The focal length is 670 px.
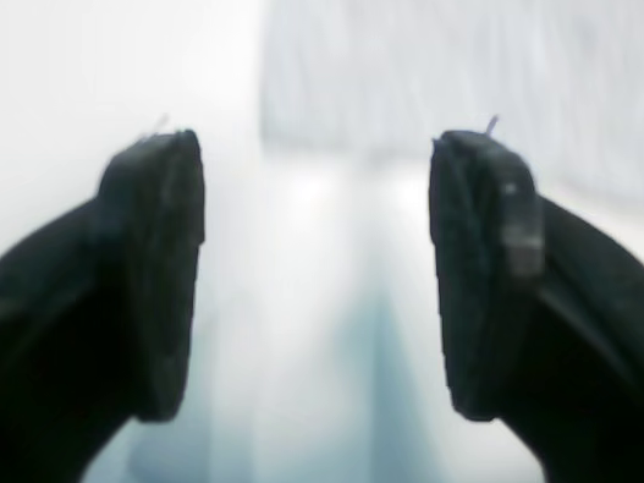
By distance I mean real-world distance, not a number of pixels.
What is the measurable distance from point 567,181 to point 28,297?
0.132 m

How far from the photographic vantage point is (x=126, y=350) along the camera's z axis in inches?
3.28

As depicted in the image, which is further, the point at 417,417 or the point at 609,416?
the point at 417,417

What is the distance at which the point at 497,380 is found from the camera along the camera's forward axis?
8.3 centimetres

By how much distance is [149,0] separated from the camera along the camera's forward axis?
0.168 meters

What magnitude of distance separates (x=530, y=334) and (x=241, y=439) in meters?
0.113

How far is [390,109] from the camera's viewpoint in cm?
16.7

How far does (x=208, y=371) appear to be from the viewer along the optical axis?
0.172 m

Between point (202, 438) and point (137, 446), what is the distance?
0.017 m

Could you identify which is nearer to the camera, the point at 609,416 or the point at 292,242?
the point at 609,416

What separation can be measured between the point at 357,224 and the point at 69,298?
101 mm

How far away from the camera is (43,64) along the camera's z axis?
6.71 inches

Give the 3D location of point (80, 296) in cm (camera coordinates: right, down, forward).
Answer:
(-2.8, 0.6, 7.6)

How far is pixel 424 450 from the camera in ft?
0.558

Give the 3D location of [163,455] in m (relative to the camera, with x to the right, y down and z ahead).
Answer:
(-0.041, 0.055, 0.174)

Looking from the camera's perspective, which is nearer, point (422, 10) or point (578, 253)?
point (578, 253)

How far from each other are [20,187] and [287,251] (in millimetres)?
72

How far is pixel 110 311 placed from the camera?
0.080 m

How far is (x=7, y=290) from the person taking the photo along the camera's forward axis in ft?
0.246

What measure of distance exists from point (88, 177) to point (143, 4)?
0.047m

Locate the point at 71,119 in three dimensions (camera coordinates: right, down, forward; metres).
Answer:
(-0.065, -0.032, 0.171)
